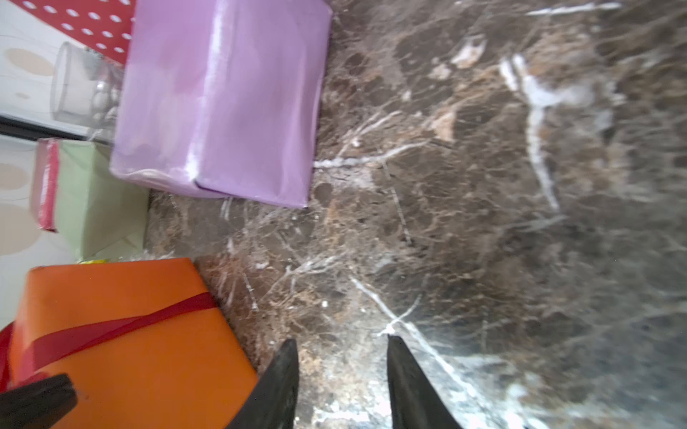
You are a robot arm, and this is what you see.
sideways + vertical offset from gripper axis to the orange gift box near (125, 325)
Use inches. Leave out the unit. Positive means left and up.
[6.0, -2.1]

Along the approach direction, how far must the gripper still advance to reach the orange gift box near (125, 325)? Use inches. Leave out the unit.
2.1

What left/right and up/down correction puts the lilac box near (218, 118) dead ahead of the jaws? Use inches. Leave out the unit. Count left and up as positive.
[2.4, 2.9]

